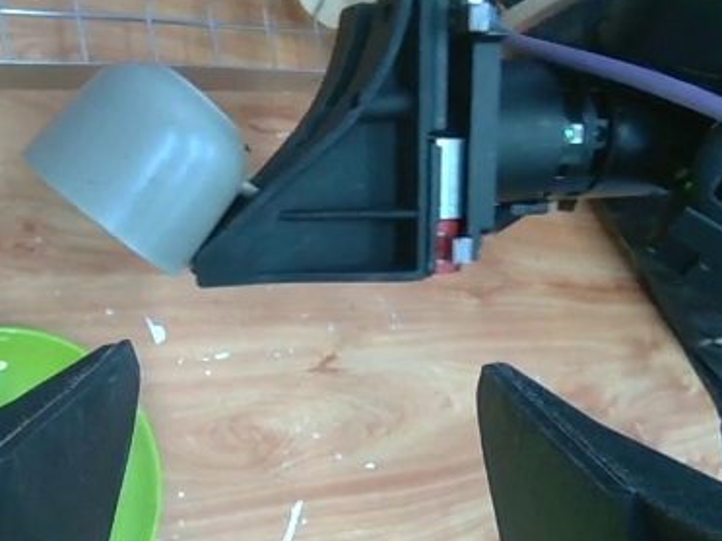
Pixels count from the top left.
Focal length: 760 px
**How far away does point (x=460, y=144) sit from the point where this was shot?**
269 millimetres

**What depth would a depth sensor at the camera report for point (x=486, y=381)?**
144 millimetres

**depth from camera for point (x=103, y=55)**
413 millimetres

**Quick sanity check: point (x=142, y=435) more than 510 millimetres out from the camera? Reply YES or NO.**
NO

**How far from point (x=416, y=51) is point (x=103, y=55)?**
229 millimetres

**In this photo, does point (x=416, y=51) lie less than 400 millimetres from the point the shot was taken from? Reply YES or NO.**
YES

